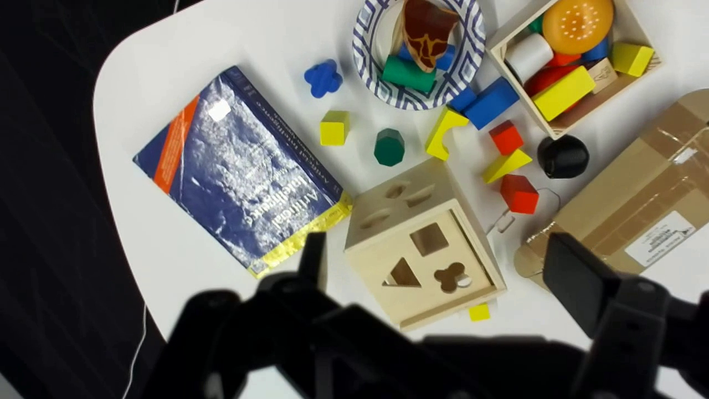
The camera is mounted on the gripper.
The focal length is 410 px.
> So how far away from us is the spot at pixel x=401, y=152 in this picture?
Close to 517 mm.
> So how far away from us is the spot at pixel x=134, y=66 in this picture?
Close to 537 mm.
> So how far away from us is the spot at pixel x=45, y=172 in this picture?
Close to 1569 mm.
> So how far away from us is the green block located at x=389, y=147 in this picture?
Close to 515 mm.
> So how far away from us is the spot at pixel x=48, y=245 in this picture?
Close to 1720 mm.
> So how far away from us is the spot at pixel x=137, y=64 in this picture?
Close to 535 mm.
